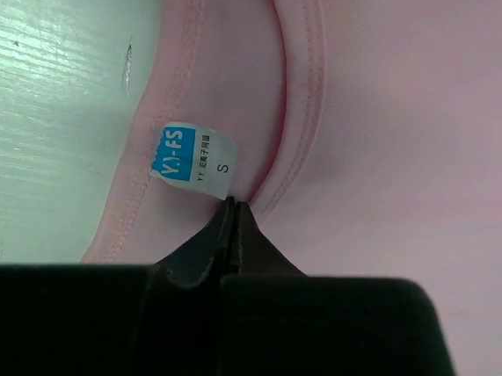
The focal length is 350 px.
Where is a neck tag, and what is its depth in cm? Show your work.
Location: (194, 159)
Edges: (157, 147), (234, 170)
Size in the image = √((234 - 157)² + (170 - 147)²) = 80 px
True size ≈ 3.1 cm
Depth = focal length × true size / size in the image = 350 × 3.1 / 80 = 13.6 cm
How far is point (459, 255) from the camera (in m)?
0.215
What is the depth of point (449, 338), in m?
0.290
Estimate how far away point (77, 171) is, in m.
0.122
